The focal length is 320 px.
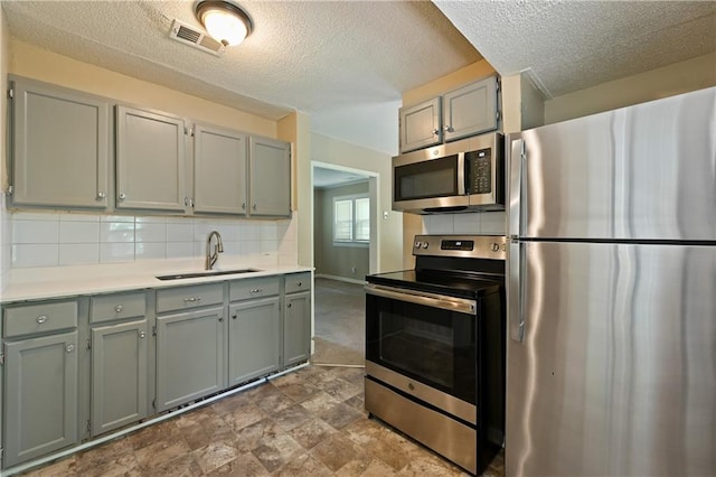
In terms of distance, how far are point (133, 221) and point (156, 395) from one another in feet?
4.26

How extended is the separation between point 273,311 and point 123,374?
3.45 feet

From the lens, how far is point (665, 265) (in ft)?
3.50

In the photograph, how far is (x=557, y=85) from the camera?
6.77 ft

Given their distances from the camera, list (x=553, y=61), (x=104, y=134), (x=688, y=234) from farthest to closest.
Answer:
1. (x=104, y=134)
2. (x=553, y=61)
3. (x=688, y=234)

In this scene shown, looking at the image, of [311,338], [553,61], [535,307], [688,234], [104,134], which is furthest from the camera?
[311,338]

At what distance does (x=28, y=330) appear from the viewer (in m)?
1.64

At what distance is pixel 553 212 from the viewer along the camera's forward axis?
1.31 m

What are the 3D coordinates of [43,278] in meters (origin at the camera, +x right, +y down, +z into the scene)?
(-2.07, 0.26, 2.08)

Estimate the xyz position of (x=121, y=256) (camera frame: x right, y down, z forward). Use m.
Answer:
(-1.79, 0.14, 2.41)

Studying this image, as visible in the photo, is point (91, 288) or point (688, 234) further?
point (91, 288)

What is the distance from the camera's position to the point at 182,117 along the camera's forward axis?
2.48 m

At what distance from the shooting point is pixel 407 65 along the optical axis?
2279 millimetres

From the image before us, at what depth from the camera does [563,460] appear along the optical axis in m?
1.30

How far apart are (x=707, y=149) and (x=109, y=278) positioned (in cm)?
319

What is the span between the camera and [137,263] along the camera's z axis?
2477 millimetres

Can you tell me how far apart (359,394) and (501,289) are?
1373 mm

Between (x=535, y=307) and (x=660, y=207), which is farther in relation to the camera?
(x=535, y=307)

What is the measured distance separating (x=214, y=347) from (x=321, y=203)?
654cm

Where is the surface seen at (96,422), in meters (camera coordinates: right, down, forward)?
(-1.51, 1.06, 1.83)

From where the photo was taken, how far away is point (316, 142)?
4121 millimetres

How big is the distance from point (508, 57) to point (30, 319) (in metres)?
2.91

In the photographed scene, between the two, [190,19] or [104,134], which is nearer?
[190,19]
